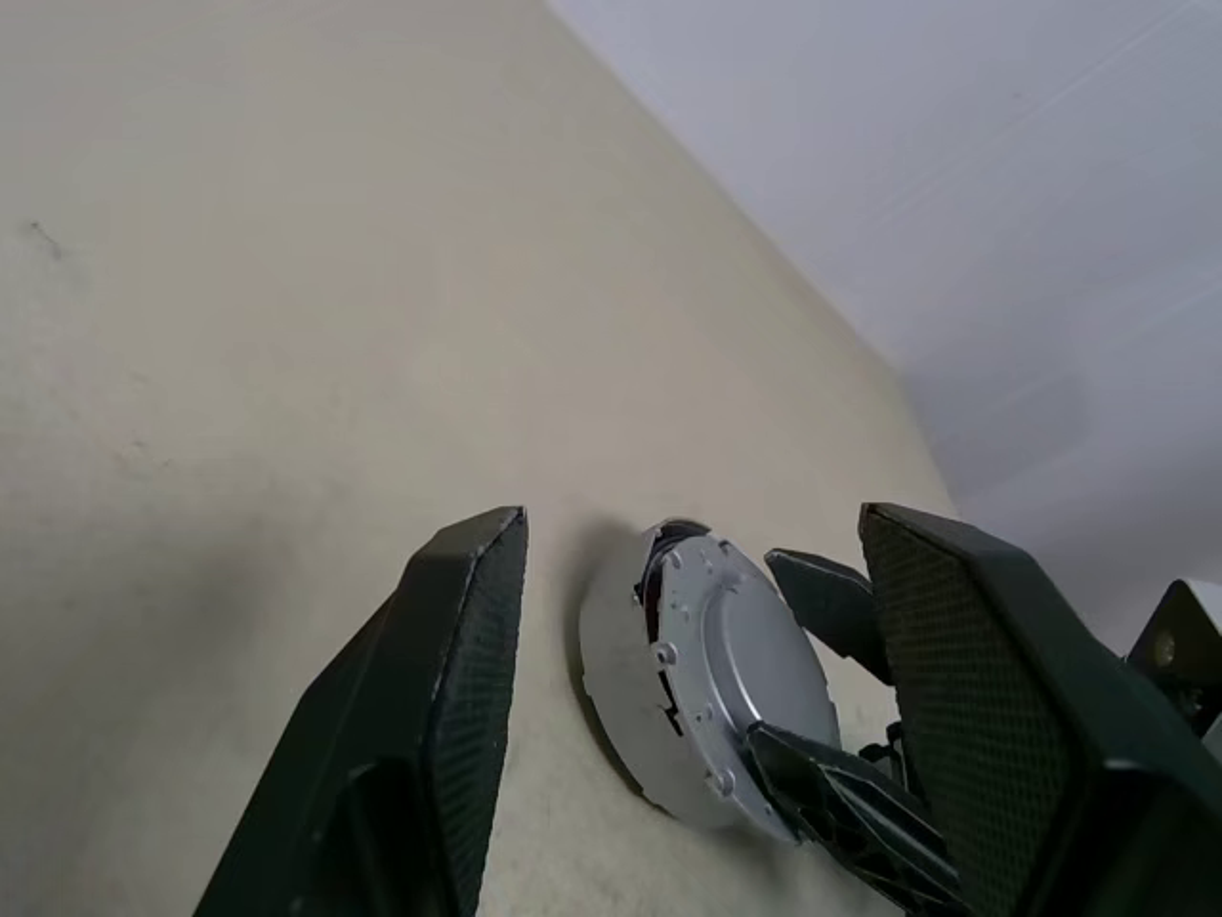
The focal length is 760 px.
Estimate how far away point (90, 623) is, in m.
0.117
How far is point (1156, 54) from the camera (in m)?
0.595
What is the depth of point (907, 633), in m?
0.090
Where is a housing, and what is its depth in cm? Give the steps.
Position in the image: (621, 669)
Opposite edges: (633, 545), (788, 841)
Apparent span = √((788 − 633)² + (841 − 545)²) = 334 px
Physical span ≈ 8.3 cm
Depth = focal length × physical span / apparent span = 760 × 8.3 / 334 = 18.9 cm
